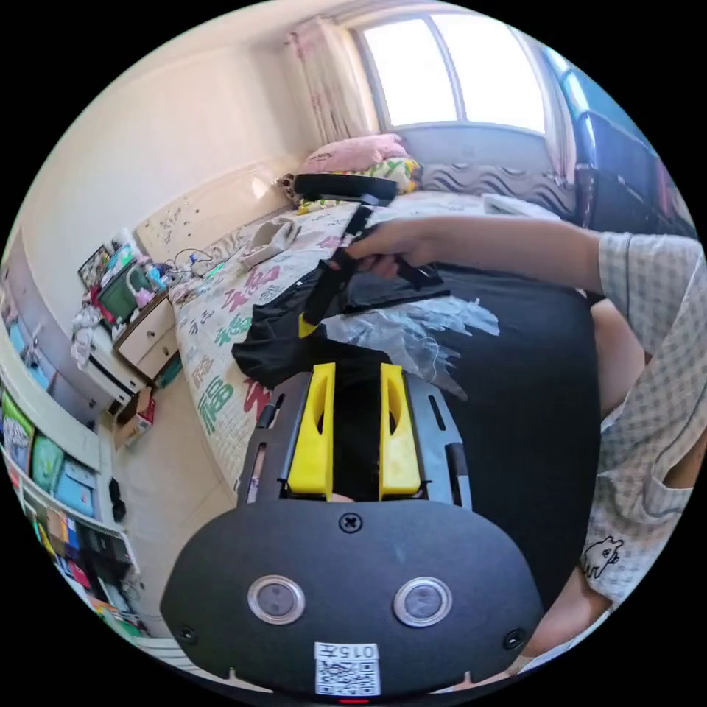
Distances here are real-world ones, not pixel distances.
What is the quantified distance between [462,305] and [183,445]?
1.29 meters

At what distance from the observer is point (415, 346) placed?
27.3 cm

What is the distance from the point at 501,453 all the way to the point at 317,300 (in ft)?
0.88

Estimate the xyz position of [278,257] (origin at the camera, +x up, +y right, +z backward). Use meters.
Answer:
(0.362, -0.279, -0.645)

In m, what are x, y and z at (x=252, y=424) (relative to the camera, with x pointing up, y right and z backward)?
(-0.087, -0.141, -0.250)

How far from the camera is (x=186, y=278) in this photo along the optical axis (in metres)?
0.95

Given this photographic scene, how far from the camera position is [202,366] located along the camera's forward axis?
38.4cm

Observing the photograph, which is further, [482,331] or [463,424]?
[482,331]

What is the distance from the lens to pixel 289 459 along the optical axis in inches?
2.60

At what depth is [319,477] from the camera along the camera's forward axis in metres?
0.06

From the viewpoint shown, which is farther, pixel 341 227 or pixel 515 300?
pixel 341 227

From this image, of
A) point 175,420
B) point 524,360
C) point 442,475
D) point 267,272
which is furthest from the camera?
point 175,420

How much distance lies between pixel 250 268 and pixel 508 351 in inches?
30.62

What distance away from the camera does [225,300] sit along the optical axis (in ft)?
1.84

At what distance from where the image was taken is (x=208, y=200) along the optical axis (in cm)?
116.1

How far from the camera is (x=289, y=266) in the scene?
0.55 metres

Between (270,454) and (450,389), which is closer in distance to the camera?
(270,454)

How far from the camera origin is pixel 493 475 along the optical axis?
0.493ft

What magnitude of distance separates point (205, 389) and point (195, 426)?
2.646 ft

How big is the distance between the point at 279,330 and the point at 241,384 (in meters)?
0.12

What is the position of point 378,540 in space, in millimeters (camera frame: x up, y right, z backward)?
(-46, 5, -40)

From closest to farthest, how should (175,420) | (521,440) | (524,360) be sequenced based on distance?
(521,440) → (524,360) → (175,420)

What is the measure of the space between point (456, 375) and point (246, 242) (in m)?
1.35
